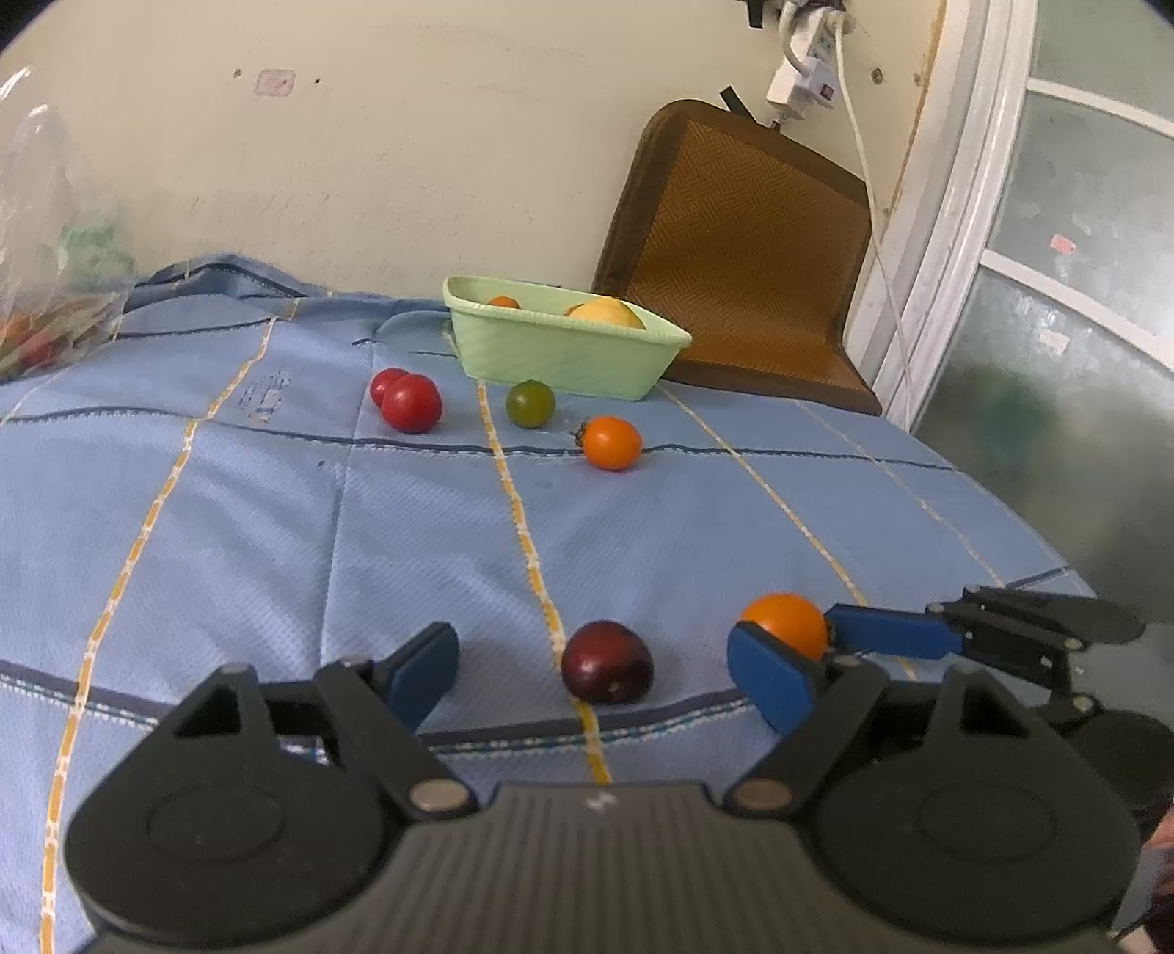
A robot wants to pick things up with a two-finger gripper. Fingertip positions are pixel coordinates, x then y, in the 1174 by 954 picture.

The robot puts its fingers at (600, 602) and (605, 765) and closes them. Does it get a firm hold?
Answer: Yes

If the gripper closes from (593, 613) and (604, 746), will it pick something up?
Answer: Yes

